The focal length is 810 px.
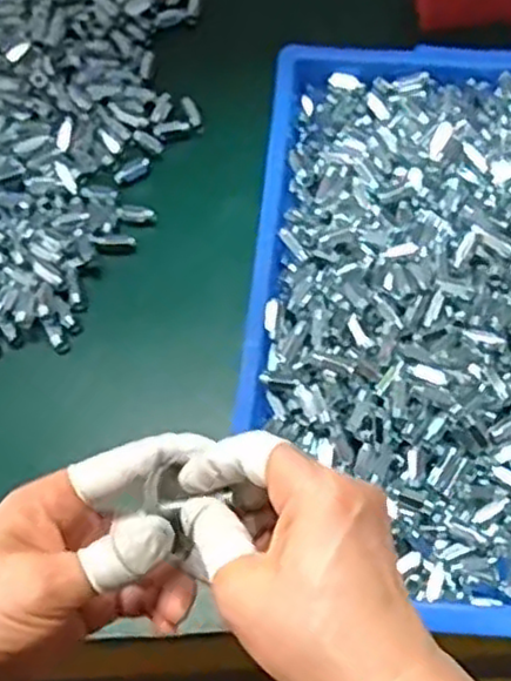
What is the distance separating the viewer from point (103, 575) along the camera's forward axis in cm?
31.1

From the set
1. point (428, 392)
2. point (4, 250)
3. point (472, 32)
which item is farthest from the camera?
point (472, 32)

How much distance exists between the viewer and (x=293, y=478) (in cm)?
29.7

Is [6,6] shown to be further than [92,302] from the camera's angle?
Yes

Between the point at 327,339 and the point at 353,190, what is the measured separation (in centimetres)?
12.9

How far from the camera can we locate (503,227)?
572mm

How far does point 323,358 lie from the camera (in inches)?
20.81

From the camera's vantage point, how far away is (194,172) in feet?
2.192

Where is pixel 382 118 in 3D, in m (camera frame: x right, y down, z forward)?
(0.098, -0.164, 0.646)

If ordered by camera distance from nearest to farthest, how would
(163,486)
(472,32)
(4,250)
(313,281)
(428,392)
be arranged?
(163,486), (428,392), (313,281), (4,250), (472,32)

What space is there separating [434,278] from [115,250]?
0.242 m

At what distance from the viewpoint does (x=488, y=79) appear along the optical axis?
25.24 inches

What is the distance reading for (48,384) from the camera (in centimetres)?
61.6

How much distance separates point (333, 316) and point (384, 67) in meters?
0.225

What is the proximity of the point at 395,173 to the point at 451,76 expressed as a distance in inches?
3.83

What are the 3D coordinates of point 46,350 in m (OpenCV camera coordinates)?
(-0.148, 0.010, 0.616)

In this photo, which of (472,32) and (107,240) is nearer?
(107,240)

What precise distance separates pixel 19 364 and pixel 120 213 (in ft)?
0.449

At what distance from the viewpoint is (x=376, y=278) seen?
554mm

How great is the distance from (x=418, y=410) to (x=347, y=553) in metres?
0.252

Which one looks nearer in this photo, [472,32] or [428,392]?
[428,392]

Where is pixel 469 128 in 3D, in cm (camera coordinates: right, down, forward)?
(15.8, -15.3, 61.7)

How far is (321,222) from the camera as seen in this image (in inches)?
23.60
